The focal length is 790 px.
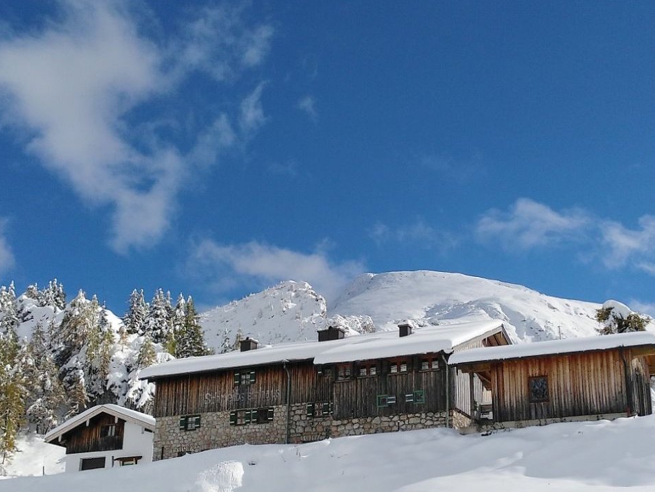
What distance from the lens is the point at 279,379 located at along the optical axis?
3660cm

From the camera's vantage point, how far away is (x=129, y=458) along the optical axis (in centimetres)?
4348

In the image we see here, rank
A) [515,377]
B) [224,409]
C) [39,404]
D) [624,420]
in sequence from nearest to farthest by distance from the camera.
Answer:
1. [624,420]
2. [515,377]
3. [224,409]
4. [39,404]

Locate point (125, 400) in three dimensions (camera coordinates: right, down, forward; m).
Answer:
(-16.83, 12.95, 66.37)

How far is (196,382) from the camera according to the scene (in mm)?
38374

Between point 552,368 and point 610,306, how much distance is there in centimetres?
1398

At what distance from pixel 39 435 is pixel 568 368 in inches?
2063

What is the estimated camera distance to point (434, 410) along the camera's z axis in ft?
106

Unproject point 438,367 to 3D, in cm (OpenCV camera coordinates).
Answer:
(470, 513, 3280)

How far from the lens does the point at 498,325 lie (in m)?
38.3

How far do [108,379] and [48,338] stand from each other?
11.3m

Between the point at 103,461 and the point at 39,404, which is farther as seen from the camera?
the point at 39,404

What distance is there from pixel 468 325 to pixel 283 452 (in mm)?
11960

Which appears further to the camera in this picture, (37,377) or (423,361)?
(37,377)

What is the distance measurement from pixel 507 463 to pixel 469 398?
9706 mm

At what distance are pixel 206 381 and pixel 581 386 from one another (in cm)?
1774

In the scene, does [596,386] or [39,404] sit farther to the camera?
[39,404]

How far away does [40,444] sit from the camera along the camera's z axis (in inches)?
2637

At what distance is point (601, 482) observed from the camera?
21.4 meters

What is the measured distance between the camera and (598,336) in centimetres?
3053

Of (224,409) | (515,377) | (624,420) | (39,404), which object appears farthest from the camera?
(39,404)

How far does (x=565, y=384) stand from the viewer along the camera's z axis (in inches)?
1188

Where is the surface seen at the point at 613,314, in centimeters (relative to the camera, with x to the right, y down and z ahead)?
(1577, 375, 4249)
